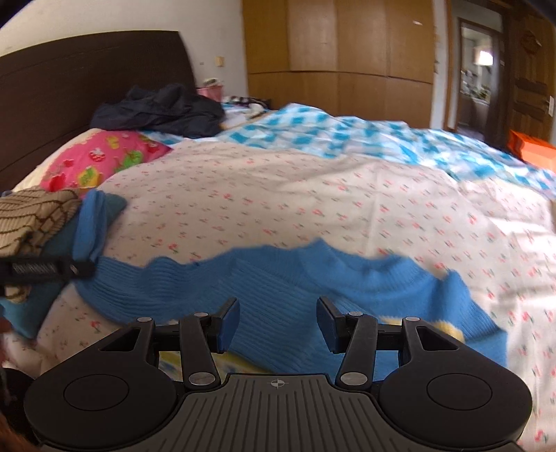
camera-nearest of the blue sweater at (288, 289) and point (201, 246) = blue sweater at (288, 289)
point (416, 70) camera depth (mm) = 1569
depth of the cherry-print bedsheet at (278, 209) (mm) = 422
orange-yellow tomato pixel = Not visible
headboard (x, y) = (87, 77)
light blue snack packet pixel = Not in frame
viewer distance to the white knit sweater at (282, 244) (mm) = Not in view
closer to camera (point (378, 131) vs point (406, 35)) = point (378, 131)
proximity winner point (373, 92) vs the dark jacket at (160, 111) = dark jacket at (160, 111)
